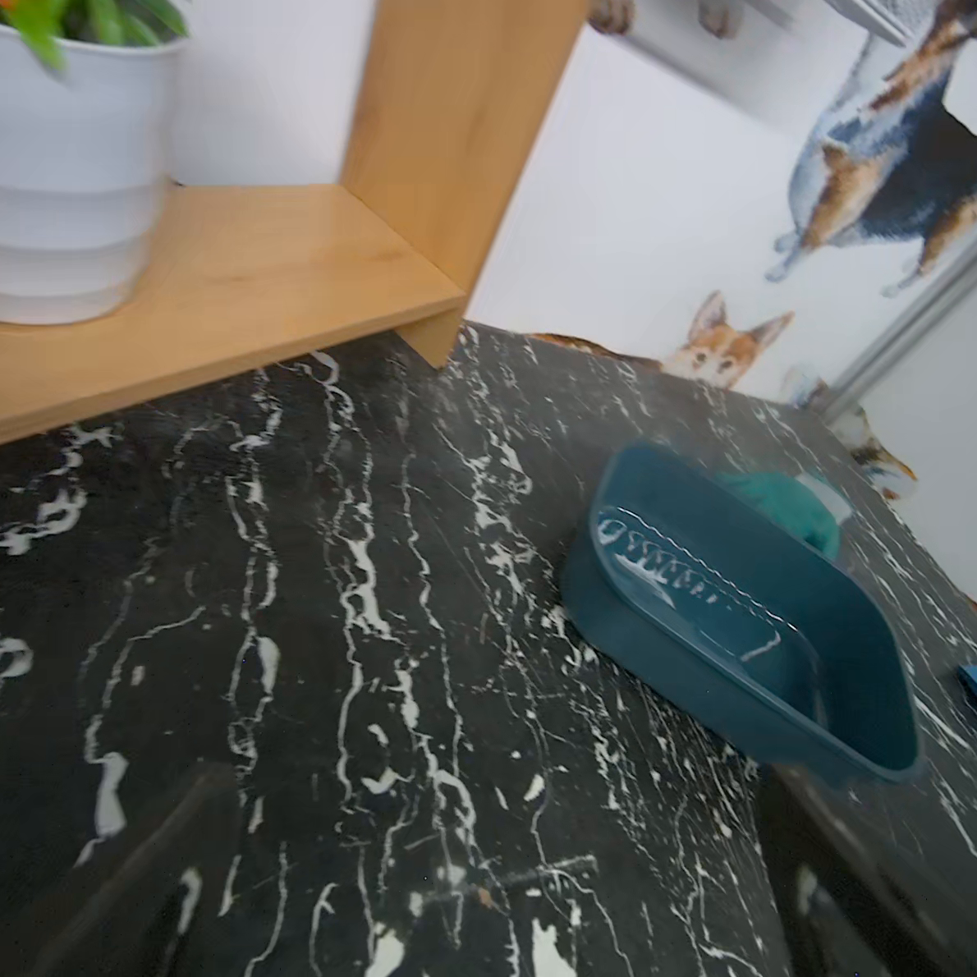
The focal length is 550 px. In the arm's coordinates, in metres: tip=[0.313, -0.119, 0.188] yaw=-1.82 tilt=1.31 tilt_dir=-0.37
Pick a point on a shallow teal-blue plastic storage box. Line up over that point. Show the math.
Shallow teal-blue plastic storage box: at (702, 597)
Spot straight below the gripper: (303, 959)
Error right in the image ~ 0.247 m
Error up in the image ~ 0.218 m
Image right, in the arm's axes = (cos(yaw), sin(yaw)) = (cos(-1.82), sin(-1.82)) = (-0.247, -0.969)
Image up, in the arm's axes = (-sin(yaw), cos(yaw)) = (0.969, -0.247)
Move = error right * image right + error up * image up = 0.247 * (-0.247, -0.969) + 0.218 * (0.969, -0.247) = (0.150, -0.293) m
New position = tip + move = (0.313, -0.119) + (0.150, -0.293) = (0.463, -0.412) m
Distance to move = sqrt(0.150**2 + (-0.293)**2) = 0.329 m
Lined up already (within 0.02 m)? 0.329 >= 0.02, so no
